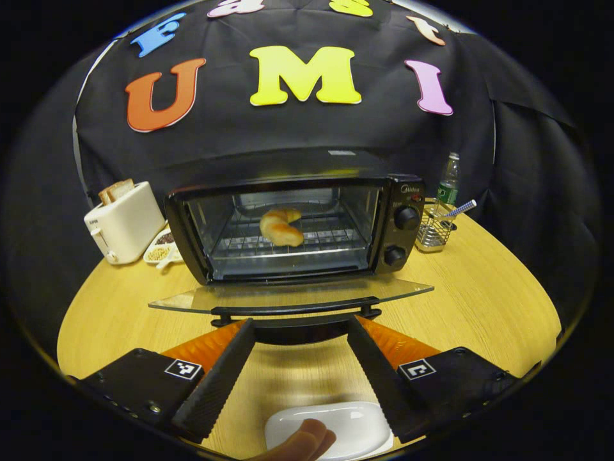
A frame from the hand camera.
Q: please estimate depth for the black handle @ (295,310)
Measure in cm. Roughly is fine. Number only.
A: 15
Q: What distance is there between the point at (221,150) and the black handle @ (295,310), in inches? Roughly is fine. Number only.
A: 21
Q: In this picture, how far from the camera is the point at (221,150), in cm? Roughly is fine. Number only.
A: 51
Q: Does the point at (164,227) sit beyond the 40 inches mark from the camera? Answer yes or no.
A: no
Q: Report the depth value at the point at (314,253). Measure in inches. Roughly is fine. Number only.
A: 11
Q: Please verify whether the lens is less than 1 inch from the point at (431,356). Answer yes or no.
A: no
